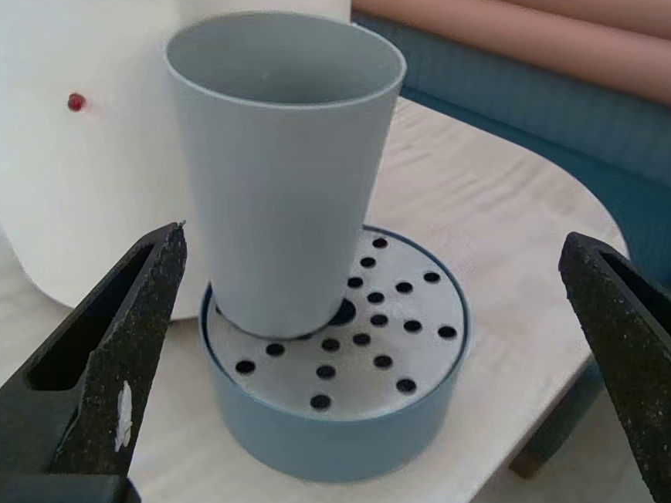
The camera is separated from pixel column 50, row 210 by 22.5 cm.
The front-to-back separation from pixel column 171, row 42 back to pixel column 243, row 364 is 4.3 cm.
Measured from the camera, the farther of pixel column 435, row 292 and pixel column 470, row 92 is pixel column 470, row 92.
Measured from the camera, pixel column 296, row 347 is 20.8 cm away.
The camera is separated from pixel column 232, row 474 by 21.2 cm.
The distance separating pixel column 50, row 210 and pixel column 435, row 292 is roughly 18.0 cm.
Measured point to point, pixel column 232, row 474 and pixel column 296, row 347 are 6.3 cm apart.
